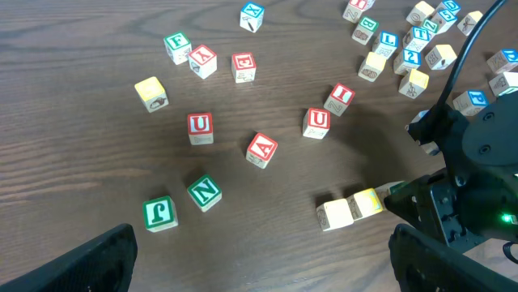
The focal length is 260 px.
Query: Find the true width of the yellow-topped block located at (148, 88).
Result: 3cm
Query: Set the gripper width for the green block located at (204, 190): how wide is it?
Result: 3cm
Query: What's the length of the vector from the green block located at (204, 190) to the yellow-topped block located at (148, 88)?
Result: 16cm
